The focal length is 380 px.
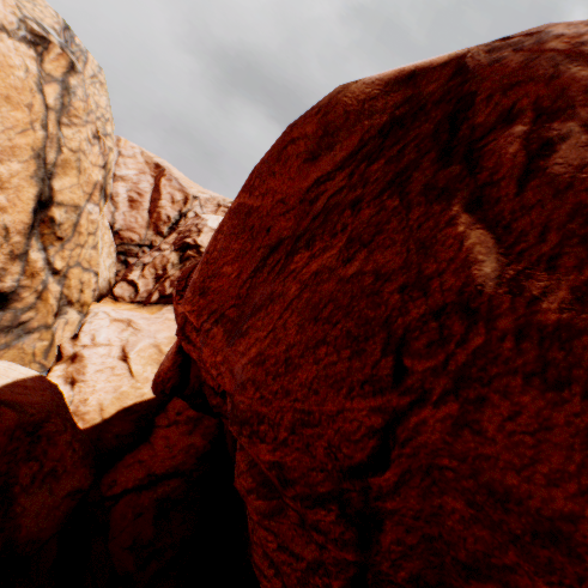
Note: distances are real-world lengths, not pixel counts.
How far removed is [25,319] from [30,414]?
16.4m

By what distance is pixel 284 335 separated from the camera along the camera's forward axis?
17.1 ft

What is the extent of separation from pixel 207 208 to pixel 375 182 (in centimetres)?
3659

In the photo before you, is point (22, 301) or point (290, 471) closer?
point (290, 471)

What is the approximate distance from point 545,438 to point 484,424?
517mm

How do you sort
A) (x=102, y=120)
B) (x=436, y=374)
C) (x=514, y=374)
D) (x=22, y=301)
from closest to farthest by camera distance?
1. (x=514, y=374)
2. (x=436, y=374)
3. (x=22, y=301)
4. (x=102, y=120)

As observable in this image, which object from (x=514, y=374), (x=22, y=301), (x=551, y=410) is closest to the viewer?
(x=551, y=410)

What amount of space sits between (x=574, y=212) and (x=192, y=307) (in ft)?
21.1

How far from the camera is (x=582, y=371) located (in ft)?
9.72

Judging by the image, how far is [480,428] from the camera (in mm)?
3468

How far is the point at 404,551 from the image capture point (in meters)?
4.32

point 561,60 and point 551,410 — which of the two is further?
point 561,60

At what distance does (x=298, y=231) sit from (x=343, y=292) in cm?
148

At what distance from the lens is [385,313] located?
4.23 meters

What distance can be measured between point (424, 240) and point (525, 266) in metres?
1.07

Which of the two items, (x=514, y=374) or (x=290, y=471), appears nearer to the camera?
(x=514, y=374)

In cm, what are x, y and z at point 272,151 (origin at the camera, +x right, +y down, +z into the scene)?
(-33, -231, 615)

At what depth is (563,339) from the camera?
313 cm

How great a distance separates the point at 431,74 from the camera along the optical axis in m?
5.35

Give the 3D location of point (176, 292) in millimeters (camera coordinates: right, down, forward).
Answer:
(-2952, -53, 10088)

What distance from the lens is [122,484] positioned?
2069 centimetres

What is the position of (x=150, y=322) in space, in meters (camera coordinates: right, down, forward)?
(-9.43, 1.85, 26.52)

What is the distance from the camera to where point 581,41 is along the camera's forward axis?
4.16 m
